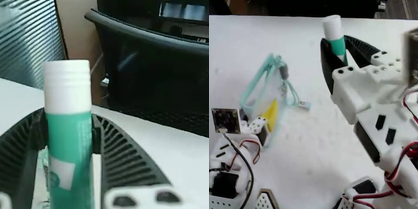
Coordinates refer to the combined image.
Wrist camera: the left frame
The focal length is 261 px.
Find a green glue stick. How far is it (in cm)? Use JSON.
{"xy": [68, 134], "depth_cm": 12.1}
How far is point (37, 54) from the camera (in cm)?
119.9
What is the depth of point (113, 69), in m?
0.742
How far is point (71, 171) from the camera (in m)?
0.121
